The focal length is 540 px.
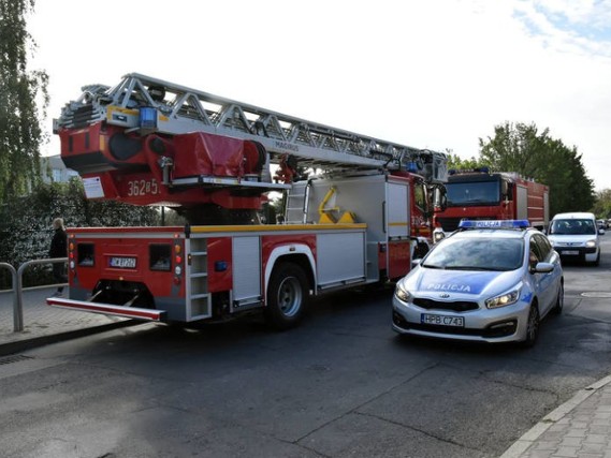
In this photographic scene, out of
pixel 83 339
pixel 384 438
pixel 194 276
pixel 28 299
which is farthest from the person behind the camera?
pixel 28 299

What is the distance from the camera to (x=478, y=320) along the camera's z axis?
6.30 meters

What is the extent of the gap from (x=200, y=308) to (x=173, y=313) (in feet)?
1.10

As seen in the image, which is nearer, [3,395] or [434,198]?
[3,395]

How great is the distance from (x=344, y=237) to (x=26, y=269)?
8623 millimetres

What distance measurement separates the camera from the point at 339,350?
6897 mm

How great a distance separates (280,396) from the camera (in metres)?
5.12

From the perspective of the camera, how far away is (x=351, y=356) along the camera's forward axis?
6.56 metres

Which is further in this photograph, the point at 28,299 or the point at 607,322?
the point at 28,299

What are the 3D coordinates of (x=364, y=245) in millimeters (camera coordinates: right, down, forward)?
(1136, 309, 10325)

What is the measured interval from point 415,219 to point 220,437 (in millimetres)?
8577

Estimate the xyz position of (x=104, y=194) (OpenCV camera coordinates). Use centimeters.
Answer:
(-285, -49, 763)

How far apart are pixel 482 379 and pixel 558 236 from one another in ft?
49.7

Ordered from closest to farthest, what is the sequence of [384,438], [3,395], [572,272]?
[384,438] < [3,395] < [572,272]

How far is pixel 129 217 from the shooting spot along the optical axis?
1544cm

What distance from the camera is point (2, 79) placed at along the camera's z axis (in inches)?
645

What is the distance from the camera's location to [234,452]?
3877 mm

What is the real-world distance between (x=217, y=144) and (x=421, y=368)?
13.0 feet

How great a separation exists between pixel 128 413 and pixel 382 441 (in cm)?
225

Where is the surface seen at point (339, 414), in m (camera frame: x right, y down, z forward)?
(0.29, 1.59, 4.60)

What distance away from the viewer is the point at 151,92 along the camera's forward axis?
7260mm

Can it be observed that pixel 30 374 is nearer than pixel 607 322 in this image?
Yes

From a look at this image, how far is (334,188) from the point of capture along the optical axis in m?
11.7
